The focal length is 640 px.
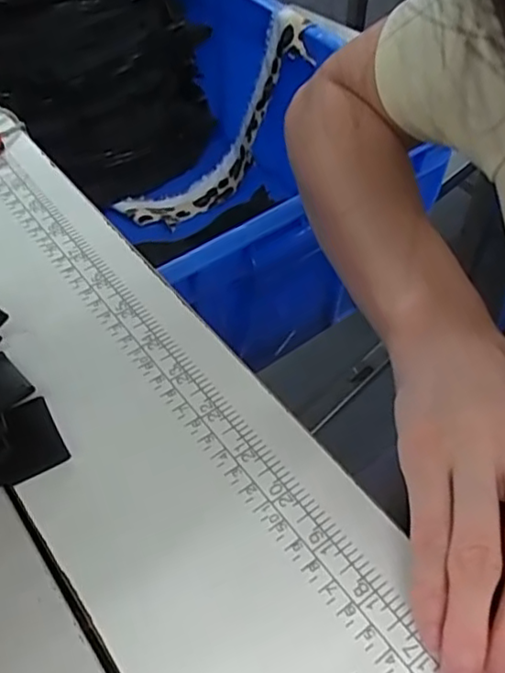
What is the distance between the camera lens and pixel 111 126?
2.327ft

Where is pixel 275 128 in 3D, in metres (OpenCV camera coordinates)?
(0.025, -0.227, 0.697)

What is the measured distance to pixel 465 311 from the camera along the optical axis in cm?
27.5

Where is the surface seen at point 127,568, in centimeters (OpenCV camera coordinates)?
(-4.7, 8.7, 24.3)

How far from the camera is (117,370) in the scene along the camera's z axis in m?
0.303

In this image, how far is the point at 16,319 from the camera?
1.034ft

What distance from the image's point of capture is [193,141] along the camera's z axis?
78.3 cm

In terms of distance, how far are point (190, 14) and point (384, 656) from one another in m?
0.681

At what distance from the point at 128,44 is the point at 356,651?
24.34 inches

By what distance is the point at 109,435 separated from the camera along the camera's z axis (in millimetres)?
277

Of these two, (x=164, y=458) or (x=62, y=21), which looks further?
(x=62, y=21)

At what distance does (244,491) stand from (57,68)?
529 millimetres

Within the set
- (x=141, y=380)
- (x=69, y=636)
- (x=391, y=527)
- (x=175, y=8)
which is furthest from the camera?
(x=175, y=8)

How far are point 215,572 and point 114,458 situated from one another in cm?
6.4

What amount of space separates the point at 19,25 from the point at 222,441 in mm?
495

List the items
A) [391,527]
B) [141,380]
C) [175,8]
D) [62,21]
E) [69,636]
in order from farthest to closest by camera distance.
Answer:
[175,8] → [62,21] → [141,380] → [391,527] → [69,636]

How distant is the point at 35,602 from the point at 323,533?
0.361 ft

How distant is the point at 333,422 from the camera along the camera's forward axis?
0.992 metres

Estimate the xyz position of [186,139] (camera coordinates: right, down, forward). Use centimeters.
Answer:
(-8.0, -23.9, 77.5)

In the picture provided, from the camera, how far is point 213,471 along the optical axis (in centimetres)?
26.8

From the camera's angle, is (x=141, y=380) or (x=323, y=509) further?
(x=141, y=380)

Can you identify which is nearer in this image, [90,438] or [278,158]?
[90,438]

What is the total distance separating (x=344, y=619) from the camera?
0.762 feet
